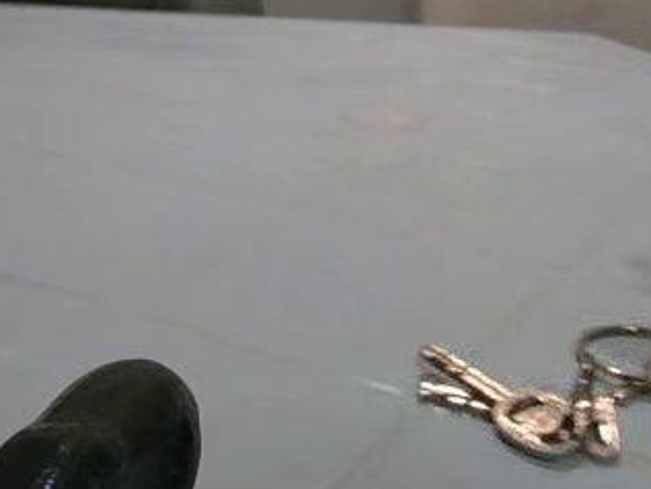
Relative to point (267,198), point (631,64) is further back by 41.0 centimetres.
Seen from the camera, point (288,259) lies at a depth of 31.3 centimetres.
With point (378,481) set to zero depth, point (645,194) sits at 21.8 centimetres.
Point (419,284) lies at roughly 30.0 centimetres from the camera.
